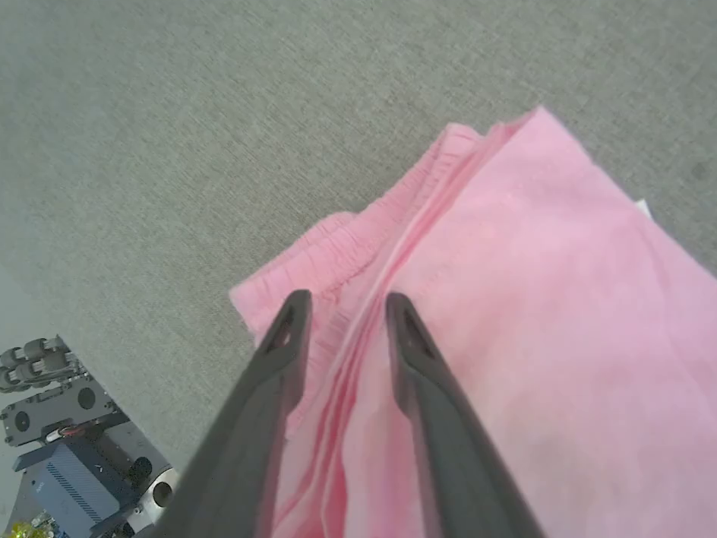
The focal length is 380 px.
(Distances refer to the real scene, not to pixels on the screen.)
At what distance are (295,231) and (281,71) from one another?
7.3 cm

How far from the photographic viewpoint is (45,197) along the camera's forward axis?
0.642 ft

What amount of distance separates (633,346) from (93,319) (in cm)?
24.0

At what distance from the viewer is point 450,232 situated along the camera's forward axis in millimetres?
124

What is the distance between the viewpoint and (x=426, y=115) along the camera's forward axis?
15.4cm

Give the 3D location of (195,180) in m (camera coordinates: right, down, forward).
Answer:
(-0.076, -0.042, 0.172)

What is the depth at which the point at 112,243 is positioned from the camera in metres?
0.184

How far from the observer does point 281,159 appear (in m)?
0.164

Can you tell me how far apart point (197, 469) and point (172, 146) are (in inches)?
6.37

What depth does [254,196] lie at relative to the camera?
16.6 centimetres

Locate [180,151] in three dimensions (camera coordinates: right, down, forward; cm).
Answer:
(-8.5, -5.6, 17.4)

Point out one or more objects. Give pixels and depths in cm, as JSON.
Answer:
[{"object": "garment", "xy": [568, 337], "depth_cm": 12.8}]

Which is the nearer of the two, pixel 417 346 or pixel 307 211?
pixel 417 346

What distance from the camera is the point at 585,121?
0.475 ft

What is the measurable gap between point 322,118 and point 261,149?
3.0 cm

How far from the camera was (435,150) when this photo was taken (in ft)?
0.476

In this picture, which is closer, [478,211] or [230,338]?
[478,211]

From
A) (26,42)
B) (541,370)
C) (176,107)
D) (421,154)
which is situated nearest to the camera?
(541,370)
